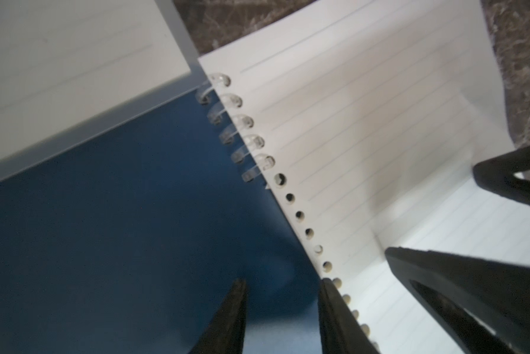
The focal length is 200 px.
For alignment with the torn lined page located at [367, 84], the direction of travel is right.
The blue cover located at [135, 224] is positioned to the gripper's left.
From where the picture was taken, the torn lined page located at [367, 84] is about 10.7 centimetres away.
Moving straight along its axis, the tool tip reaches the level of the blue cover located at [135, 224] after 0.5 centimetres.
